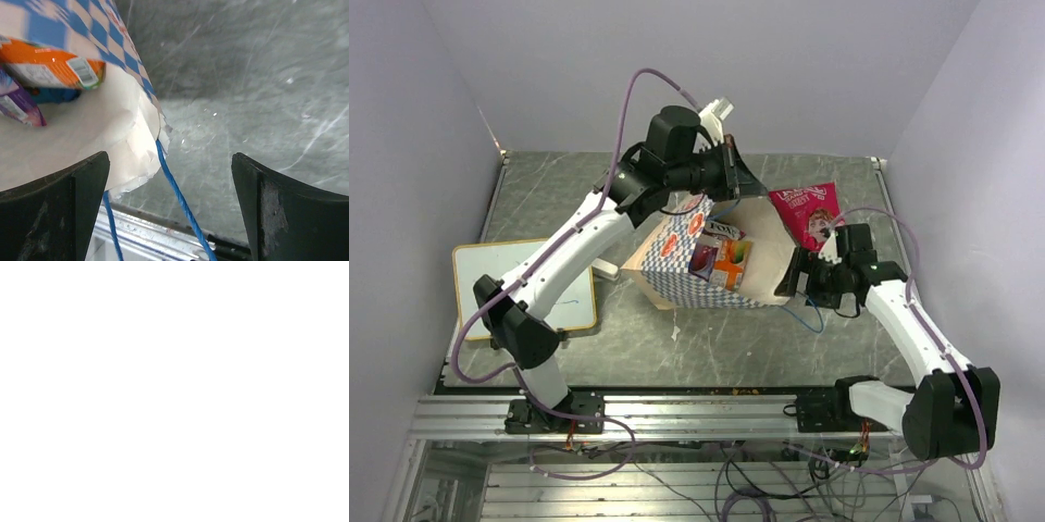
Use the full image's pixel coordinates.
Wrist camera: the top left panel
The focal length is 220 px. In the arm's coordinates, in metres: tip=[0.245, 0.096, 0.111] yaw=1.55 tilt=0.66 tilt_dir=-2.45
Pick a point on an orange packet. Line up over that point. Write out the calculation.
Orange packet: pixel (49, 67)
Where the gripper would land: (217, 112)
Error right in the image ~ -0.147 m
Error up in the image ~ 0.047 m
Image right, in the arm's axes = (cos(yaw), sin(yaw)) = (cos(1.55), sin(1.55)) = (0.021, 1.000)
Image up, in the arm's axes = (-sin(yaw), cos(yaw)) = (-1.000, 0.021)
Move = error right * image right + error up * image up = -0.147 * (0.021, 1.000) + 0.047 * (-1.000, 0.021) = (-0.050, -0.146) m
Target = tip + move = (0.245, 0.096) + (-0.050, -0.146) = (0.195, -0.050) m
Distance to move = sqrt((-0.050)**2 + (-0.146)**2) = 0.154 m
Already lined up (within 0.02 m)? 0.154 >= 0.02, so no
